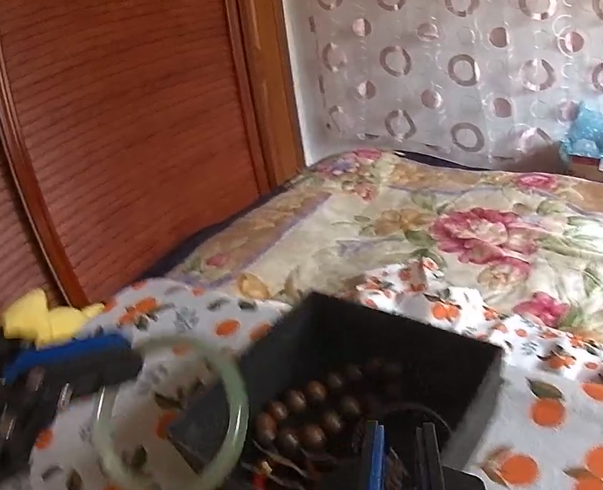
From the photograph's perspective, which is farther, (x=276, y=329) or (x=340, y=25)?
(x=340, y=25)

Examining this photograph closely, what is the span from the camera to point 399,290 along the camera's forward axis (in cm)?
73.7

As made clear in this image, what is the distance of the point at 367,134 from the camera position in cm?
217.8

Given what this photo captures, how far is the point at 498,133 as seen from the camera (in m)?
1.793

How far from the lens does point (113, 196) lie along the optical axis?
964 mm

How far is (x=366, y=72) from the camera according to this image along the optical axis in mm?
2016

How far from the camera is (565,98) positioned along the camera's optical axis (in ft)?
5.118

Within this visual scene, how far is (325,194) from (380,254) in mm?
328

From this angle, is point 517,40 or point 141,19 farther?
point 517,40

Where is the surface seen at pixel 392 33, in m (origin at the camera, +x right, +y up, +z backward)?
(0.361, 0.990, -1.850)

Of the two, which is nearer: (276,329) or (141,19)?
(276,329)

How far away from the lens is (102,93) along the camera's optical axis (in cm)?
88.9

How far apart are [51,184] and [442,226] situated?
897 mm

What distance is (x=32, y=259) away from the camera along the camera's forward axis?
82.7 centimetres

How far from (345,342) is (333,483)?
0.179m

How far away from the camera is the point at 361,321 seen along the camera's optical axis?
9.94 inches

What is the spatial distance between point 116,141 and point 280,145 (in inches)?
54.48

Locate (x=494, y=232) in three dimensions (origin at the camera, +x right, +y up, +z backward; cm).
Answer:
(44.0, 4.0, -95.5)

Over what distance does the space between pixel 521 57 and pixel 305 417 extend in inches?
72.42

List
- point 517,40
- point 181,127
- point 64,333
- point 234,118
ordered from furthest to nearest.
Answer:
point 517,40
point 234,118
point 181,127
point 64,333

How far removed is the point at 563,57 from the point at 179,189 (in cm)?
153.5

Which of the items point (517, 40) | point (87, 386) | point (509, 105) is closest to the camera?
point (87, 386)

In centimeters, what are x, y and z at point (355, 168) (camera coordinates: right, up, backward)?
(15.7, 23.3, -133.6)
